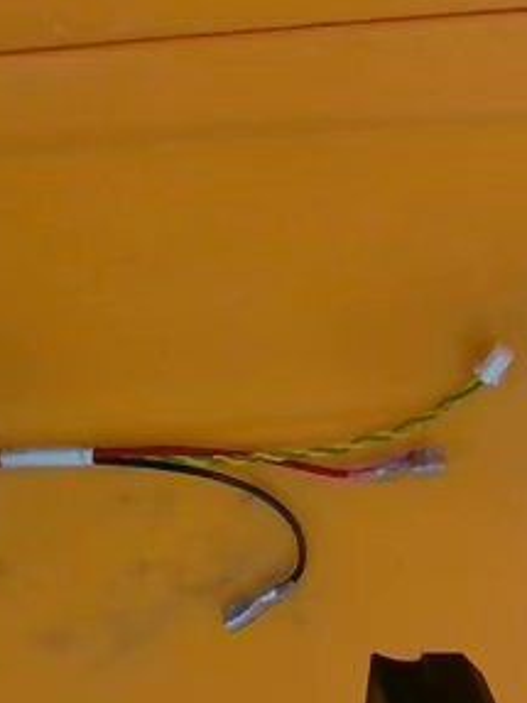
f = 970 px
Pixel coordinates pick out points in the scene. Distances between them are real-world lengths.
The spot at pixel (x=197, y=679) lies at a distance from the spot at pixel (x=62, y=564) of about 0.05 m.
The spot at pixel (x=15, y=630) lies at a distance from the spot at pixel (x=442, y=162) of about 0.17 m.
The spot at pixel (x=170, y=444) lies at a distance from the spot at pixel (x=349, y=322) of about 0.05 m.
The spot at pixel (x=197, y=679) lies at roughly 0.28 m from the camera.
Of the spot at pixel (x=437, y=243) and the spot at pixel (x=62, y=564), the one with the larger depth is the spot at pixel (x=62, y=564).
